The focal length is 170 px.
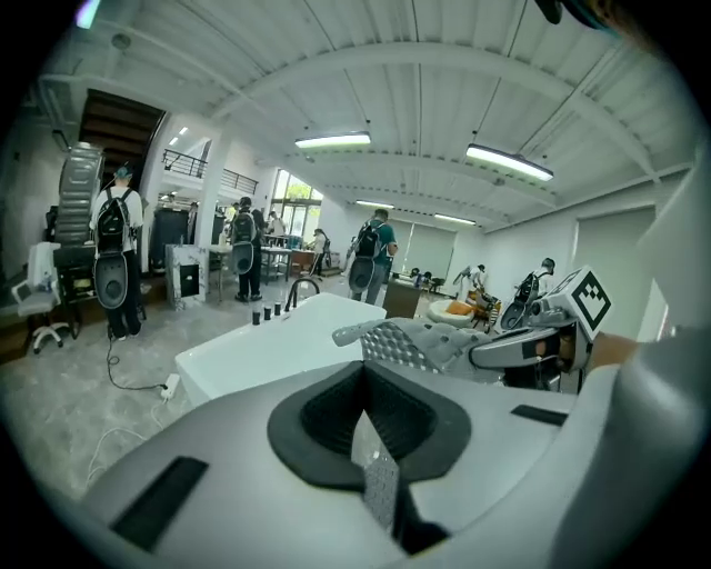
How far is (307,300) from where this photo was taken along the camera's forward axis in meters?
1.528

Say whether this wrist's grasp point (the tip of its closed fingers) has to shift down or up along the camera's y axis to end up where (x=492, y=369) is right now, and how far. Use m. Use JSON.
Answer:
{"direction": "down", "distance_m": 0.047}

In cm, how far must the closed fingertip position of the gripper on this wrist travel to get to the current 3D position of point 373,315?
155.8

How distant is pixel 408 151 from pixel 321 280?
145.87 inches

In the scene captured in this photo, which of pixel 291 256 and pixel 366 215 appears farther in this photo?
pixel 366 215

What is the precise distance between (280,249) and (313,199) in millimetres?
2207

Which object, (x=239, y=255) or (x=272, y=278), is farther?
(x=272, y=278)

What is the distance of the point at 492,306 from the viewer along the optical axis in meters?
3.045

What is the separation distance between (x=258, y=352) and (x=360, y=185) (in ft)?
15.614

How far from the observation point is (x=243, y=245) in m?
2.035

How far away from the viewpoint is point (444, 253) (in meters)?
4.669

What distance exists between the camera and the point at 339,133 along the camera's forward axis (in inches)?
71.13

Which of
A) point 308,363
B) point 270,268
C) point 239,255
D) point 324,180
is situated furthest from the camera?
point 324,180

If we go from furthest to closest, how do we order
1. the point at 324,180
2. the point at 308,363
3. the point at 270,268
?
the point at 324,180
the point at 270,268
the point at 308,363

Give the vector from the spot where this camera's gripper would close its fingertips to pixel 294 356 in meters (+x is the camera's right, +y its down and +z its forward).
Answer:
(-0.530, 0.577, 1.156)

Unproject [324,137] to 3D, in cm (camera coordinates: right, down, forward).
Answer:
(-45.6, -198.2, 187.1)

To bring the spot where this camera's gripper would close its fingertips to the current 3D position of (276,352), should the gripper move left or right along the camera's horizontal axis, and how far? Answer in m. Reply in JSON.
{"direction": "left", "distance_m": 0.587}

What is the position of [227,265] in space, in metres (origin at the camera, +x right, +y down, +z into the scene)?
(-2.536, -0.295, 2.752)

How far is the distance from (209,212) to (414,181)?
4095 mm

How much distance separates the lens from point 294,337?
1270mm

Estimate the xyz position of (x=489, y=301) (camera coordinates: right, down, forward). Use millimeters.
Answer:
(2882, 473, 3099)

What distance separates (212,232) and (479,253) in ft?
22.325

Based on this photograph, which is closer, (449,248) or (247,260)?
(247,260)

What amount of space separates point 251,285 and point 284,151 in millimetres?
2854

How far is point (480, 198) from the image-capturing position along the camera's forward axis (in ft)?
10.573

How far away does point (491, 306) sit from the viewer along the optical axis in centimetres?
304.1

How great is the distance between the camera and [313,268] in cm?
473.4
